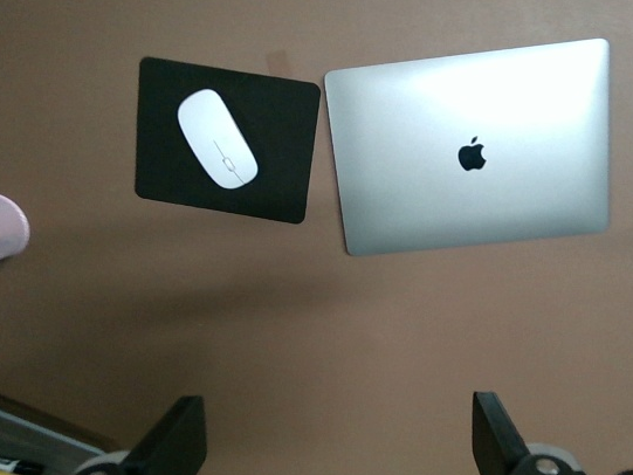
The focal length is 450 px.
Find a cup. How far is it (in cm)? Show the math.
Location: (11, 232)
Edges: (10, 200), (10, 255)
Size in pixels = 255 - 200 = 55 px
Real size: about 6.6 cm
Distance from the camera = focal length * real size / size in pixels = 450 * 6.6 / 55 = 54.0 cm
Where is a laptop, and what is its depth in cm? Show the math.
Location: (466, 150)
Edges: (336, 166), (607, 134)
Size in pixels = sqrt((607 - 336)^2 + (166 - 134)^2) = 273 px
Real size: about 30.0 cm
Distance from the camera = focal length * real size / size in pixels = 450 * 30.0 / 273 = 49.5 cm
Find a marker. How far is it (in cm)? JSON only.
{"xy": [19, 467], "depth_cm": 57.5}
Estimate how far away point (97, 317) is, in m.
0.578
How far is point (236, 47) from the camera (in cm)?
49.5
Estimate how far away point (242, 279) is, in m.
0.557
